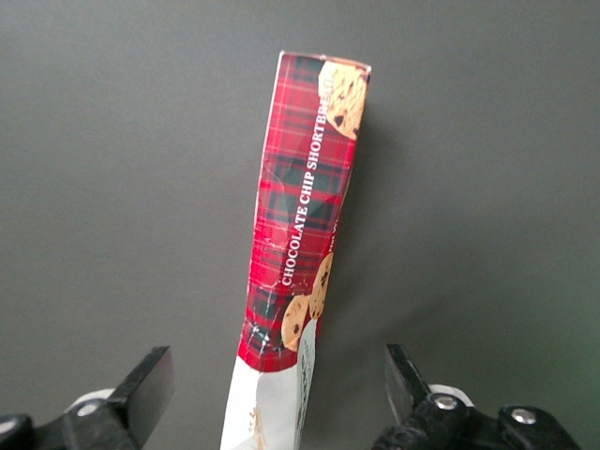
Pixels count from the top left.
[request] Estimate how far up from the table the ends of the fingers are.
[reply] 97 millimeters
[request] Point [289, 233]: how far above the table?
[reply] 88 millimeters
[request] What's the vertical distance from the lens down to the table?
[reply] 249 millimeters
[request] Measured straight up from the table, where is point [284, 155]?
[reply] 87 millimeters
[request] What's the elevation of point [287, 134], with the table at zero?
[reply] 87 millimeters
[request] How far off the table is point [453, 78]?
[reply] 0 millimeters
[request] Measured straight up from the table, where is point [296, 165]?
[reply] 88 millimeters
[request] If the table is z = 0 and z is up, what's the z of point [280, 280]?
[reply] 86 millimeters
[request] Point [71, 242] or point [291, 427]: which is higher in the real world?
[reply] point [291, 427]
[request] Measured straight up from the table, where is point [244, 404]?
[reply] 89 millimeters
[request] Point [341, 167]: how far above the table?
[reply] 87 millimeters
